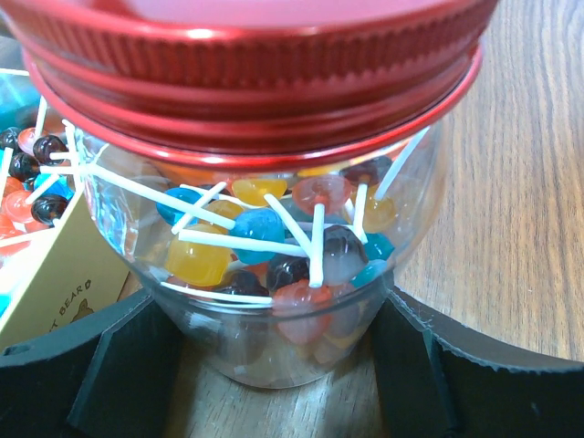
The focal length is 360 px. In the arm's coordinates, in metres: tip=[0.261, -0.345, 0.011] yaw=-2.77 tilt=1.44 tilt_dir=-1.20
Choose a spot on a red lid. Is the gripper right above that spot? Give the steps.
Red lid: pixel (203, 77)
Where the gripper would land: (279, 286)
Gap right in the picture ≈ -0.001 m
Gap up in the picture ≈ -0.025 m (measured parallel to the ground, though from here the point appears above the landing spot)
Picture right, in the arm's axes = (cos(yaw), sin(yaw)) = (cos(-2.77), sin(-2.77)) = (-0.932, -0.363)
Picture up, in the arm's axes = (-sin(yaw), cos(yaw)) = (0.363, -0.932)
Move = gap right · picture right + gap up · picture up = -0.001 · (-0.932, -0.363) + (-0.025) · (0.363, -0.932) = (-0.008, 0.024) m
Target = tip + move = (0.261, -0.345) + (-0.008, 0.024) = (0.253, -0.321) m
Distance to move = √((-0.008)² + 0.024²) = 0.025 m
Lined up (within 0.02 m)? 0.025 ≥ 0.02, so no
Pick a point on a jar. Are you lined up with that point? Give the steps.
Jar: pixel (262, 172)
Where the gripper would land: (279, 286)
Gap right in the picture ≈ 0.005 m (measured parallel to the ground, though from here the point appears left of the landing spot)
Gap up in the picture ≈ -0.028 m (measured parallel to the ground, though from here the point appears above the landing spot)
Picture right, in the arm's axes = (cos(yaw), sin(yaw)) = (cos(-2.77), sin(-2.77)) = (-0.932, -0.363)
Picture up, in the arm's axes = (-sin(yaw), cos(yaw)) = (0.363, -0.932)
Move = gap right · picture right + gap up · picture up = 0.005 · (-0.932, -0.363) + (-0.028) · (0.363, -0.932) = (-0.015, 0.024) m
Target = tip + move = (0.261, -0.345) + (-0.015, 0.024) = (0.246, -0.321) m
Distance to move = √((-0.015)² + 0.024²) = 0.028 m
Lined up (within 0.02 m)? 0.028 ≥ 0.02, so no
